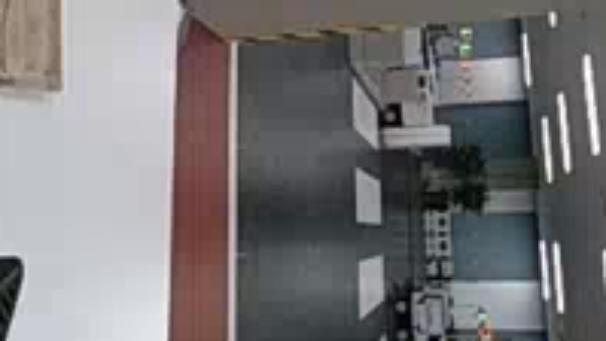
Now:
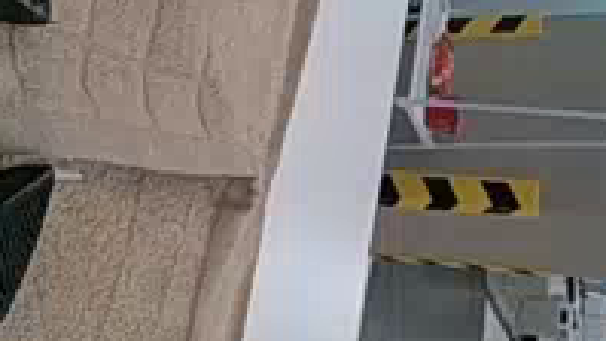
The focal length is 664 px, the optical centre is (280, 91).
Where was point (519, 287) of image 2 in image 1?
[380, 61]
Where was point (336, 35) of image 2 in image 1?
out of view
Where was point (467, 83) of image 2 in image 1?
out of view
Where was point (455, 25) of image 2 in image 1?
out of view
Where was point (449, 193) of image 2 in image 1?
out of view
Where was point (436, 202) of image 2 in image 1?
out of view
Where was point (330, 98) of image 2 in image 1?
out of view
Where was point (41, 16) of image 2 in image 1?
out of view
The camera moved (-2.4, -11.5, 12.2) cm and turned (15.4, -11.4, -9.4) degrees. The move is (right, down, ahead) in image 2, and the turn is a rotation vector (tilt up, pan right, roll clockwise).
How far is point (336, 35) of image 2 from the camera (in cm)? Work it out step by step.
In image 1: out of view, so can't triangulate
Estimated depth ≈ 46.0 cm
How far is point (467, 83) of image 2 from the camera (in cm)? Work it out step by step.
In image 1: out of view, so can't triangulate
Estimated depth ≈ 228.5 cm
